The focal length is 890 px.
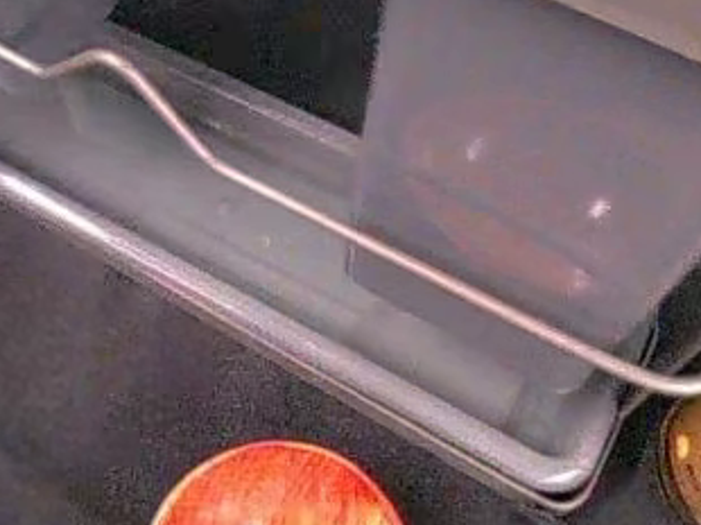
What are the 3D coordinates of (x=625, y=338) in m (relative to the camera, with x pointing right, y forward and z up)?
(0.050, 0.175, -0.014)

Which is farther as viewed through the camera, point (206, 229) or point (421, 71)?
point (206, 229)

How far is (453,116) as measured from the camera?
0.483ft

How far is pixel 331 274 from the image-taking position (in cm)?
24.5

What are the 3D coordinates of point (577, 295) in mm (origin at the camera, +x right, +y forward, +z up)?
(40, 169, -6)

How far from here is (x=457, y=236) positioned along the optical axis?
0.173 metres

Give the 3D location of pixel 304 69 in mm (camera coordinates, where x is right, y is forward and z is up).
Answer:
(-16, 290, 63)

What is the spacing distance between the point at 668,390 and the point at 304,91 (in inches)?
6.37

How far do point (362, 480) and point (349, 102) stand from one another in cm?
12.9

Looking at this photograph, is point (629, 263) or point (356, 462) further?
point (356, 462)

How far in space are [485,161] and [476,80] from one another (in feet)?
0.060

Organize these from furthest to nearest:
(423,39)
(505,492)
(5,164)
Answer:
(5,164), (505,492), (423,39)

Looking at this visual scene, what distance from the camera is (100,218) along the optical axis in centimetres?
23.4

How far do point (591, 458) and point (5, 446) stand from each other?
14.6 centimetres

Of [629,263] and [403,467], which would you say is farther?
[403,467]

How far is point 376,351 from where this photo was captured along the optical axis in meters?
0.235

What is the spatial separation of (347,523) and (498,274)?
0.226 ft

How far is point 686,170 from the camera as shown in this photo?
0.433 ft

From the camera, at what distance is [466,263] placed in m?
0.179

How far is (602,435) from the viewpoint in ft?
0.735

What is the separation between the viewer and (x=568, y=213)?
15.2 centimetres

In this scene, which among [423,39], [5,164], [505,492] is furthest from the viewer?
[5,164]

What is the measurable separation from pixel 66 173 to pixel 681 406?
17.4 centimetres
